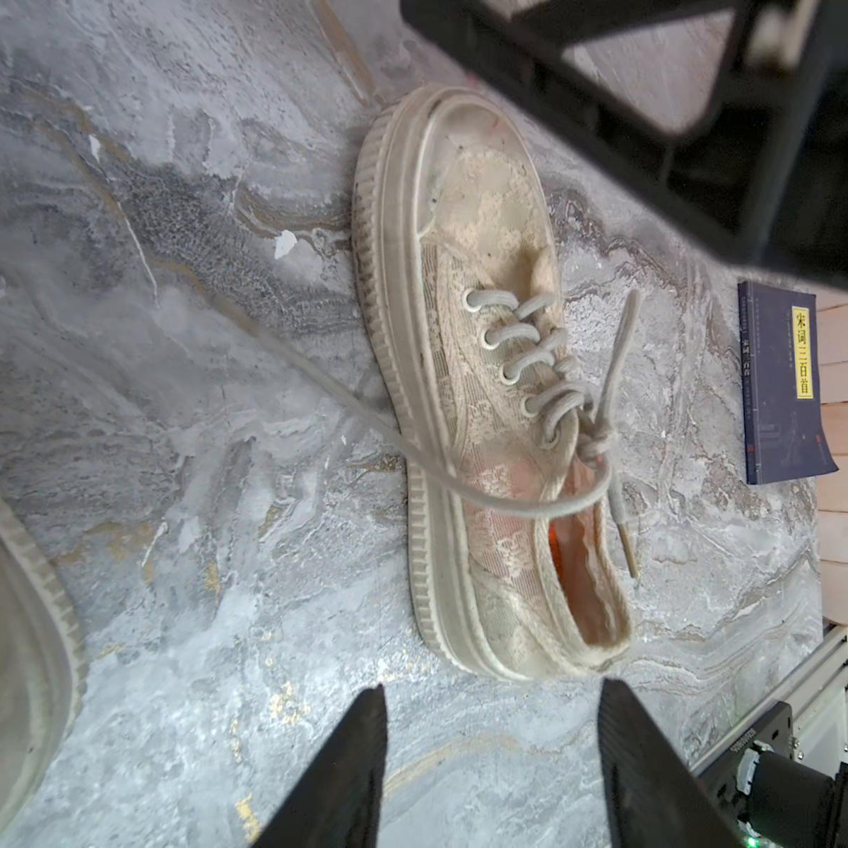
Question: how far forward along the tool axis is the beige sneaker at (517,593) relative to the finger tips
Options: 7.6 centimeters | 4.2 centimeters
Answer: 7.6 centimeters

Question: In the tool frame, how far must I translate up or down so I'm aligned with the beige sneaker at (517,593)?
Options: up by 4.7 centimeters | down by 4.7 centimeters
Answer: down by 4.7 centimeters

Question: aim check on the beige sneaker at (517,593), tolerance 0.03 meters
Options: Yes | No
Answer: No

